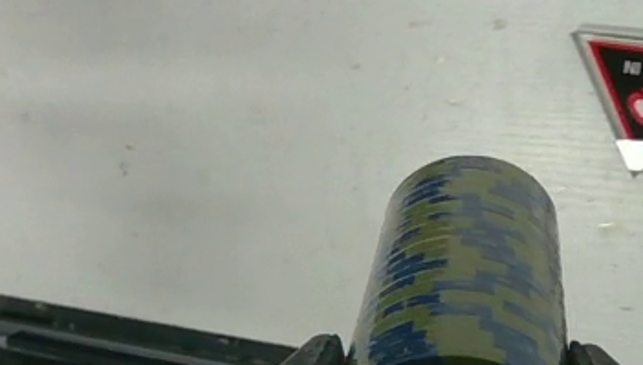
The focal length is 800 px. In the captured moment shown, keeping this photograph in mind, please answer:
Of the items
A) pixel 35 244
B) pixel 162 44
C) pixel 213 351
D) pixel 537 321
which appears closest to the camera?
pixel 537 321

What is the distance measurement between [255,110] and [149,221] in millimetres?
123

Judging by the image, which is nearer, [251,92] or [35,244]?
[251,92]

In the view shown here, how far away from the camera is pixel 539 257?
0.14 m

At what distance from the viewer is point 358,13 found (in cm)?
40.7

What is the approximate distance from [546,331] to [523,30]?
10.18 inches

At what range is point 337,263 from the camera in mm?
462

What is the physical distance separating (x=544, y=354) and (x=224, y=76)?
365mm

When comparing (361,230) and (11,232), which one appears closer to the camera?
(361,230)

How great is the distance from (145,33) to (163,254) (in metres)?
0.14

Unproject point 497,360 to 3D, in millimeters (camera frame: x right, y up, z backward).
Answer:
(26, -26, -114)

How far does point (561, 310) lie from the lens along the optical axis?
0.456 ft

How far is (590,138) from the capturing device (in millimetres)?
358

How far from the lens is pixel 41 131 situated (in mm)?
563

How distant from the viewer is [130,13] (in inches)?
19.18

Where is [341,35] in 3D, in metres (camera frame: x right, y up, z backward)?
(0.012, 0.073, -0.415)

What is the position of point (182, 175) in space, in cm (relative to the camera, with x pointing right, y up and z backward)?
(-8.1, 0.3, -50.6)

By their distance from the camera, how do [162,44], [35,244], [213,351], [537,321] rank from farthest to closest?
[35,244] > [213,351] > [162,44] > [537,321]

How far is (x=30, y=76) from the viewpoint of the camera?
0.55m

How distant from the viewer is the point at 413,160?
0.41m

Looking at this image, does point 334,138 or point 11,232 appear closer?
point 334,138

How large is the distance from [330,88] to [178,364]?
0.798 feet

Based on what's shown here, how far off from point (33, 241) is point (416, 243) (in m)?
0.51
